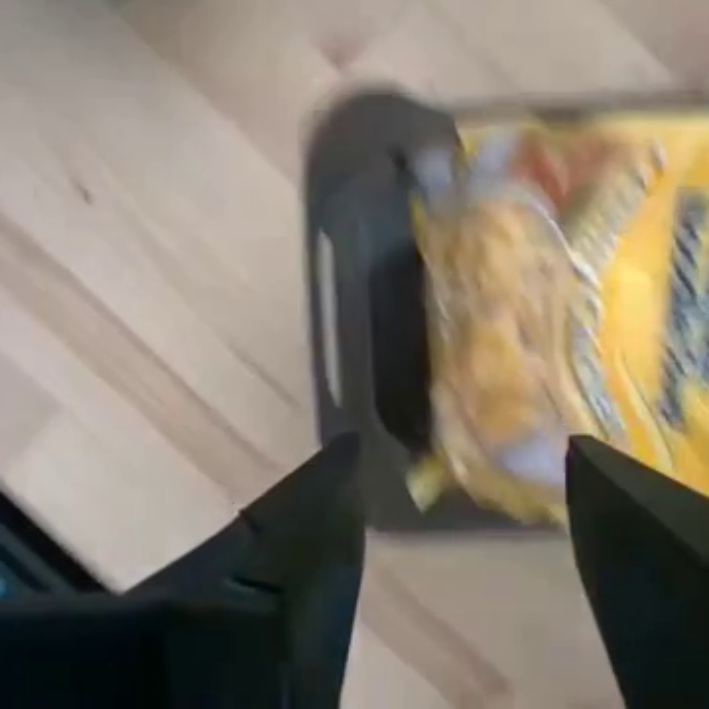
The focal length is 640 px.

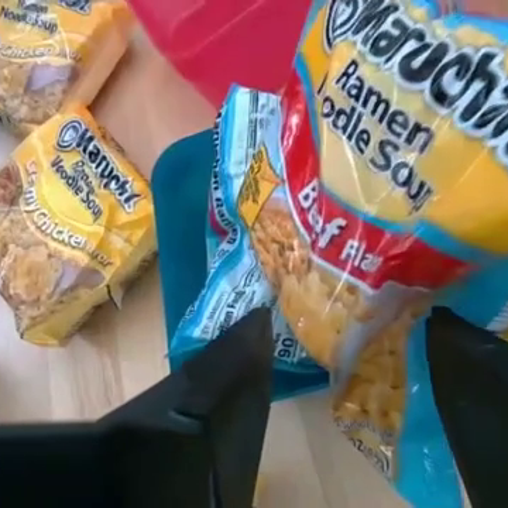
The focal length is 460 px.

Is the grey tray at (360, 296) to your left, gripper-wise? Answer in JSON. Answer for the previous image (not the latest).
{"answer": true}

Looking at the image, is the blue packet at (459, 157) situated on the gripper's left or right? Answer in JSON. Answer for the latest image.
{"answer": "right"}

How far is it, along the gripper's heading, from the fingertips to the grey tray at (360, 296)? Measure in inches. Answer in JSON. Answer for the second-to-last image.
{"answer_in": 6.7}

